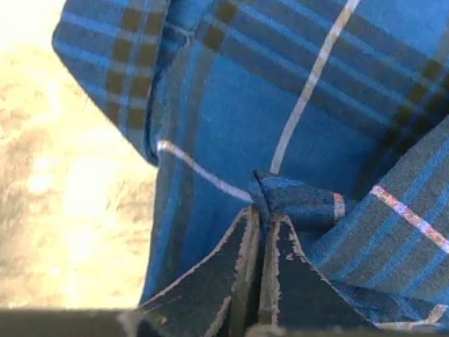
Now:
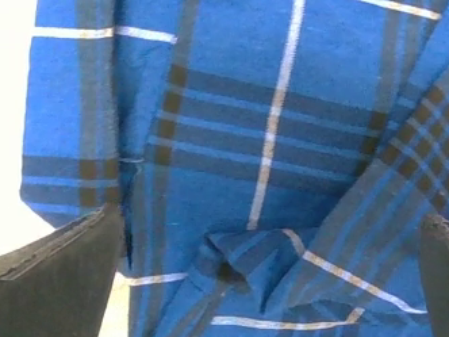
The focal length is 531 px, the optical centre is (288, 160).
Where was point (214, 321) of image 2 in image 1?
out of view
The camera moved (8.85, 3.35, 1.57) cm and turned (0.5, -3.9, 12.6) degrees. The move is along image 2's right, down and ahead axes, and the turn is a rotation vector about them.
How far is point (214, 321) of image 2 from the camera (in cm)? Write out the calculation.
In image 1: out of view, so can't triangulate
Depth: about 21.3 cm
